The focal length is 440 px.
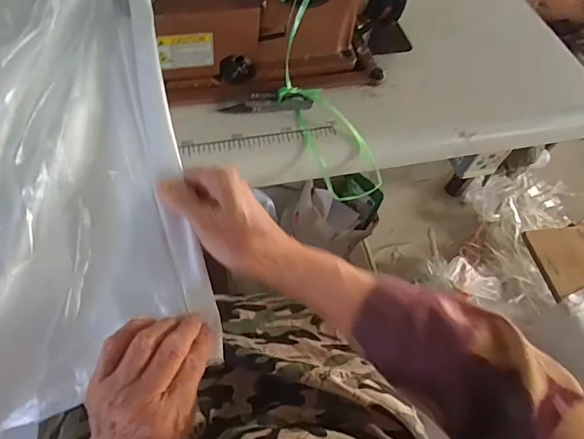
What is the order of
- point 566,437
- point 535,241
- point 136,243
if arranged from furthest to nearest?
point 535,241 > point 136,243 > point 566,437

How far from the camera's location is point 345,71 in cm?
50.9

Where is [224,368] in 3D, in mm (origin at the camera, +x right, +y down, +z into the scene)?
(-82, 178, 542)

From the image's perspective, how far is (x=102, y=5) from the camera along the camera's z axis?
1.263ft

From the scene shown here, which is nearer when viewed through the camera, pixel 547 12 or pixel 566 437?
pixel 566 437

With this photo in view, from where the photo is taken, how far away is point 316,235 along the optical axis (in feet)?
3.174

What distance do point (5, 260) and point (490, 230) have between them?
119.6 centimetres

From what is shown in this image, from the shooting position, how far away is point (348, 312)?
1.101 feet

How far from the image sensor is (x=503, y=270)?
117.3 cm

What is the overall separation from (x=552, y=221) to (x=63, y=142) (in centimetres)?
125.4

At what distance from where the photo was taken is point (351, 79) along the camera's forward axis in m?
0.507

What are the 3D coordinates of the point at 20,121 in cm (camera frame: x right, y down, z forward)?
(-23.2, -8.3, 35.9)

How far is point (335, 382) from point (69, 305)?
0.294 m

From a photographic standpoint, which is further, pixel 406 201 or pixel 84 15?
pixel 406 201

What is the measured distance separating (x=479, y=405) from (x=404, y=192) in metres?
1.002

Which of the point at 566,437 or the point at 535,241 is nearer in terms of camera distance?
the point at 566,437

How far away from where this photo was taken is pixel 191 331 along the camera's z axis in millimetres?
330

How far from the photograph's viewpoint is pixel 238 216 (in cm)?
32.8

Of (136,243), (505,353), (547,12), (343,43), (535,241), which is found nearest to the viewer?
(505,353)

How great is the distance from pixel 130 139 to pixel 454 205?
3.877 feet

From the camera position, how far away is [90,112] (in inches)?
14.23

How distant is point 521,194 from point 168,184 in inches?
50.92

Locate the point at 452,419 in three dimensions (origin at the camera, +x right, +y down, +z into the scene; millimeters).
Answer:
(111, 139, 327)
